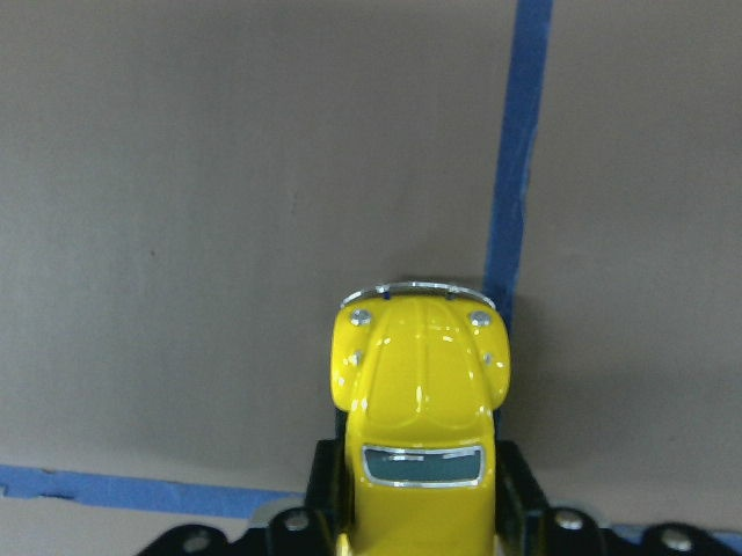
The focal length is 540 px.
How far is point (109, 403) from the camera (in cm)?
16.3
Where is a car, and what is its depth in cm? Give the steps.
Position in the image: (421, 348)
Opposite edges: (344, 418), (493, 418)
Size in pixels = 493 - 344 = 149 px
Real size ≈ 3.7 cm
Distance = focal length × real size / size in pixels = 540 × 3.7 / 149 = 13.4 cm
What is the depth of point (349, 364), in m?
0.140
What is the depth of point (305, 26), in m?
0.152
